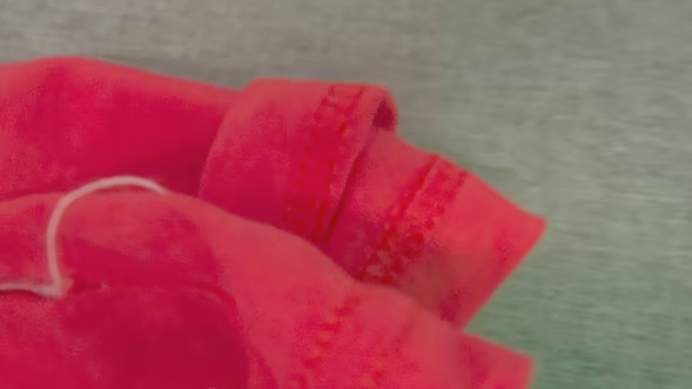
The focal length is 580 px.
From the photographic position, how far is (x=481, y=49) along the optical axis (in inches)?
4.34

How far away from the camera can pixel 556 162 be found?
10.8 centimetres

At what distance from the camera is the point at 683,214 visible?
0.11 meters

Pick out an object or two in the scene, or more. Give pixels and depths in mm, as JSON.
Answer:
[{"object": "garment", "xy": [7, 336], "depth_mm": 91}]

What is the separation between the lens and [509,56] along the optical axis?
110 mm

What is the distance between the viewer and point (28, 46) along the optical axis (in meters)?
0.11

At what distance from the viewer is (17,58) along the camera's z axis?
0.361 ft

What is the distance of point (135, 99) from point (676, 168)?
3.71 inches

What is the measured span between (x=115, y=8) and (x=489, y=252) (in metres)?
0.08

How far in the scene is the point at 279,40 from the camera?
0.362 feet

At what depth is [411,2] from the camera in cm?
11.1

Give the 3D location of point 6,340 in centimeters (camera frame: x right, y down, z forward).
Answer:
(-5.7, 2.4, 9.1)

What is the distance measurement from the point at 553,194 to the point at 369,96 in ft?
0.13

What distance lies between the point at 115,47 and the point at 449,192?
6.8cm

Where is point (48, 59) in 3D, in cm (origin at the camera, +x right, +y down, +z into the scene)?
(-5.2, -2.4, 9.9)
